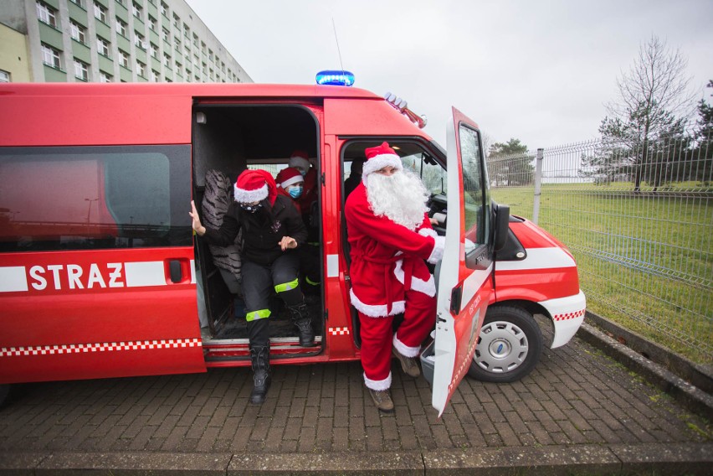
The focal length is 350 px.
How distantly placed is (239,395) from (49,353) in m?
1.40

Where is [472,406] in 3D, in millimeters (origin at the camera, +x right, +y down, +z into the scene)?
(882, 1283, 2664)

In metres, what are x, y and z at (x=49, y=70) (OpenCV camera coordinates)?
(-19.57, -10.65, 22.34)

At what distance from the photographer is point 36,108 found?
247cm

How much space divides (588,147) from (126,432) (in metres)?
5.20

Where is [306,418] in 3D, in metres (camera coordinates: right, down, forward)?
(-0.37, 1.33, 2.59)

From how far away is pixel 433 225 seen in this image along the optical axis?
3.17 metres

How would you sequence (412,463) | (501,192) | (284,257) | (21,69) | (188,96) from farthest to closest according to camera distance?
(21,69) → (501,192) → (284,257) → (188,96) → (412,463)

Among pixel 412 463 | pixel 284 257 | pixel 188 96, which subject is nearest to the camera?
pixel 412 463

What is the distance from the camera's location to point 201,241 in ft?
9.64

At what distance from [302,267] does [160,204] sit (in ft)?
5.12

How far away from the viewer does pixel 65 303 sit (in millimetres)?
2514

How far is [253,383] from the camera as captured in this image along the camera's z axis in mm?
2887

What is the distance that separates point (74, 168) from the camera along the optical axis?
251 cm

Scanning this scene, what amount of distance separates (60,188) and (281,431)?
92.2 inches

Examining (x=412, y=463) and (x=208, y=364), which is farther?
(x=208, y=364)

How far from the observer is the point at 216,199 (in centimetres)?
312

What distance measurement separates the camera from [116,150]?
2518mm

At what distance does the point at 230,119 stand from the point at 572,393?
13.4ft

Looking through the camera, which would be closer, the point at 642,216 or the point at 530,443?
the point at 530,443

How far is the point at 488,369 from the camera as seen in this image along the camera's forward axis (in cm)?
293

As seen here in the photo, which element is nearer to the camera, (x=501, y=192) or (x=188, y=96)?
(x=188, y=96)

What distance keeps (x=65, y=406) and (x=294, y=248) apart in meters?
2.21
